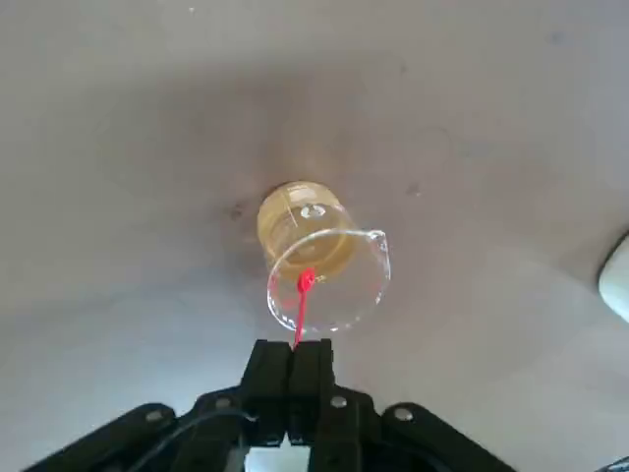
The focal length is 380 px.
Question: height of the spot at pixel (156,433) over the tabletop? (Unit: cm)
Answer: 21.3 cm

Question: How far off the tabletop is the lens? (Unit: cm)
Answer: 27.7 cm

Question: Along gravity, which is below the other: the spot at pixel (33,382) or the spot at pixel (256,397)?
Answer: the spot at pixel (33,382)

